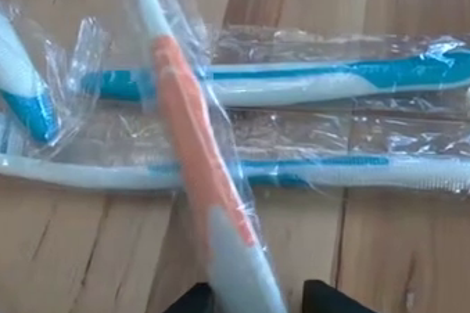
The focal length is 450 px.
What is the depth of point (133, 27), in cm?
13.8
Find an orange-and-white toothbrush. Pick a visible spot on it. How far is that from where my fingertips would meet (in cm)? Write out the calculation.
Where the fingertips would meet: pixel (266, 296), depth ≈ 10.9 cm
Orange-and-white toothbrush: pixel (239, 269), depth ≈ 9.9 cm
Forward = object depth - fingertip depth = 9.9 - 10.9 = -1.0 cm
Right of the fingertips ≈ -0.7 cm
Down from the fingertips ≈ -0.8 cm
Total distance = sqrt(forward^2 + right^2 + down^2) = sqrt((-1.0)^2 + (-0.7)^2 + (-0.8)^2) = 1.5 cm
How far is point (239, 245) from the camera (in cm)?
9.9
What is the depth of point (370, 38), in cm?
13.9
